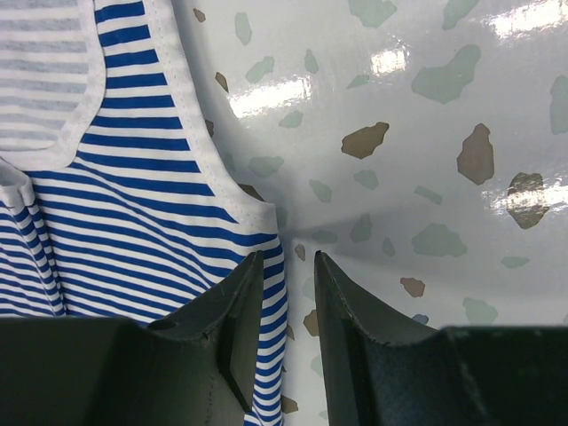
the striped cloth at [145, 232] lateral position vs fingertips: Left: 0.079 m
